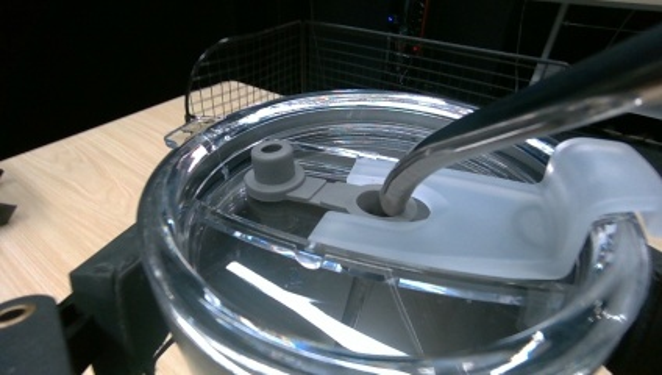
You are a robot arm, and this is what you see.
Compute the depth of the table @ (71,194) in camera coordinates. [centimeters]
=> ~40.9 cm.
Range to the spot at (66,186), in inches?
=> ~16.6 in.
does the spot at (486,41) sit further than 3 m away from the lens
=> No.
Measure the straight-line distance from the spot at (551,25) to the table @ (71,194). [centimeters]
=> ~193.4 cm.
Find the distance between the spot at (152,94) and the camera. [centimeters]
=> ~133.0 cm.
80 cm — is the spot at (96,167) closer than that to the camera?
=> Yes.
